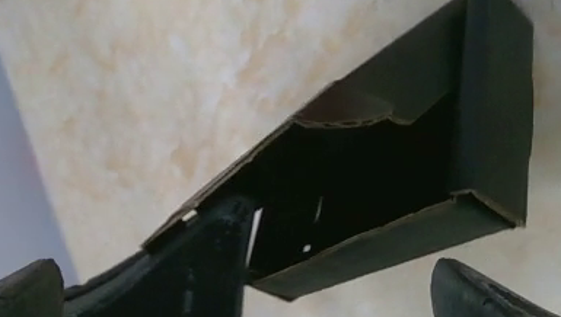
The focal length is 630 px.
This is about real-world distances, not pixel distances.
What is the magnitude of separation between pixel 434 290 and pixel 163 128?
32.7cm

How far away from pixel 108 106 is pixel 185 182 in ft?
0.375

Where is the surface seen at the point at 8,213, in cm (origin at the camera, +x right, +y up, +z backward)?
(-31.2, -6.3, -71.0)

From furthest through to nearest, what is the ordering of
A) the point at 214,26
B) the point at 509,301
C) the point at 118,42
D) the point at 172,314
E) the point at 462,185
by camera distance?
the point at 118,42, the point at 214,26, the point at 172,314, the point at 462,185, the point at 509,301

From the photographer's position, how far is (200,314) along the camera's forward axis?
10.17 inches

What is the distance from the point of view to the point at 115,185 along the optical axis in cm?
54.1

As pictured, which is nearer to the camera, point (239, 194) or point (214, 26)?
point (239, 194)

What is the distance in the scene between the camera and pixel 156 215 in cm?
49.4

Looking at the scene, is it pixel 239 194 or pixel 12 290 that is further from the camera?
pixel 239 194

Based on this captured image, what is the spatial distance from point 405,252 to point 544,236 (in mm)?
62

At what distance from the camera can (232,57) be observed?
0.362 m

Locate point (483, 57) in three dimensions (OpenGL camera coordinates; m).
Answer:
(0.062, 0.031, -0.195)

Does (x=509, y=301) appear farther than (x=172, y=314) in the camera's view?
No

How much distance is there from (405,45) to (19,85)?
0.574m

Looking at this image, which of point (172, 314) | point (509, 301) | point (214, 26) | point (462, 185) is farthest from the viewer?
point (214, 26)

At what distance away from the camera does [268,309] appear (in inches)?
15.73

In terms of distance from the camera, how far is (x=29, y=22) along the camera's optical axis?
0.602 m

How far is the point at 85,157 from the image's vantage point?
58.0 centimetres

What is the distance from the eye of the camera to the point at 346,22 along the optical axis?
0.288 m

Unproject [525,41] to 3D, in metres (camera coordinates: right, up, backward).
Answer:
(0.082, 0.039, -0.214)

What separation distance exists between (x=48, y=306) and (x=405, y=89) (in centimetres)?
11.0

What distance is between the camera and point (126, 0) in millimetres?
441
